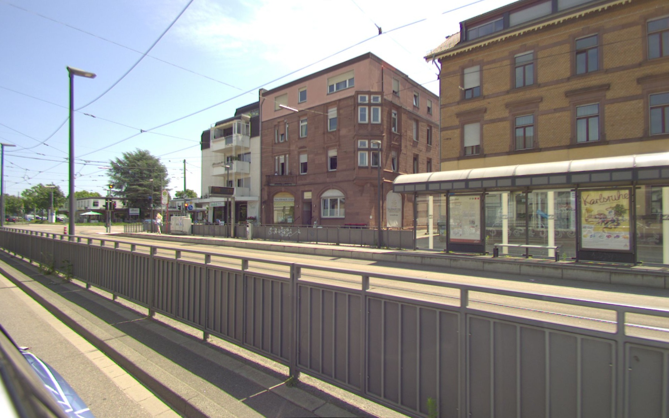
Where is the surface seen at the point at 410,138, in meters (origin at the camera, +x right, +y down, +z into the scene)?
(7.77, -6.38, 33.08)

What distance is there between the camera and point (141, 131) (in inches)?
641

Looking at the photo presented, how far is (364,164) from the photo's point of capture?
28.2 m

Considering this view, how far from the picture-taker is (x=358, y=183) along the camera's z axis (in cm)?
2757

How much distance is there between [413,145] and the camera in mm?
33397

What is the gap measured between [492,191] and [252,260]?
9464 millimetres

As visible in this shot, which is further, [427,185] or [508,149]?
[508,149]

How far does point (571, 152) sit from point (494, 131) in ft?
14.0

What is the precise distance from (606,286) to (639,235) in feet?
8.68

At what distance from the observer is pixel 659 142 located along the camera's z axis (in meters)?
16.7

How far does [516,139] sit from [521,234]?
5677mm

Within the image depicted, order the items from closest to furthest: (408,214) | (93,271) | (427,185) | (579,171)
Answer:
1. (93,271)
2. (579,171)
3. (427,185)
4. (408,214)

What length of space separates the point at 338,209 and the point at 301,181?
15.1ft

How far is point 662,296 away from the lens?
7.42m

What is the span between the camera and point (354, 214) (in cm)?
2848

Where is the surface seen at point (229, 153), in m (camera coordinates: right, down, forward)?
(-11.57, -6.14, 40.38)

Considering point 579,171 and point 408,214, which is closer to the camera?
point 579,171

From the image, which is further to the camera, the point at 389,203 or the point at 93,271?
the point at 389,203

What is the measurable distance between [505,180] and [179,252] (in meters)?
14.9

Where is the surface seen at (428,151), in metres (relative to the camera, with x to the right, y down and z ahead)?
(10.22, -5.68, 35.92)

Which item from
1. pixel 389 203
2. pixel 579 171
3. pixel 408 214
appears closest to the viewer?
pixel 579 171

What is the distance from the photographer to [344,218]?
96.6ft

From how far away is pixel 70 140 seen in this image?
26.0 ft
